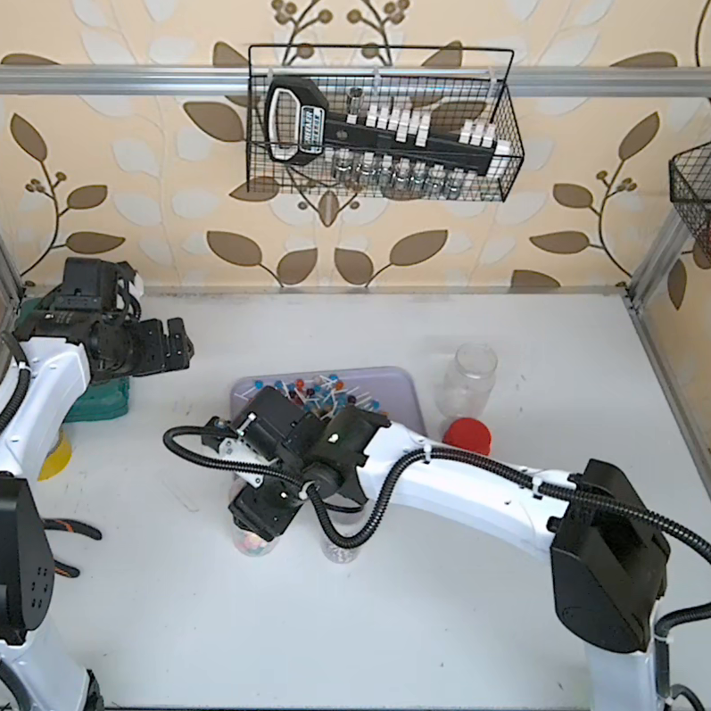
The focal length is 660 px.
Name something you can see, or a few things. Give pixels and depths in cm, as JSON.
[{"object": "black socket set rail", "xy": [298, 127], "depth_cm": 87.6}]
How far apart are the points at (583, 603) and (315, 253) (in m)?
0.823
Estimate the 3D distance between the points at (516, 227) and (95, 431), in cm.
79.6
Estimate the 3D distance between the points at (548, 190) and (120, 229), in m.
0.731
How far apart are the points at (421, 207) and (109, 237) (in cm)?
55.2
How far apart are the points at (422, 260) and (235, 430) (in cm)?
65.9
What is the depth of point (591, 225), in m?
1.146
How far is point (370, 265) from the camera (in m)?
1.227
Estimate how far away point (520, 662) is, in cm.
82.5
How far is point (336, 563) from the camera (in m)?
0.895
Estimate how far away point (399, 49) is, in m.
0.913
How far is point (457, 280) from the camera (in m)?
1.244
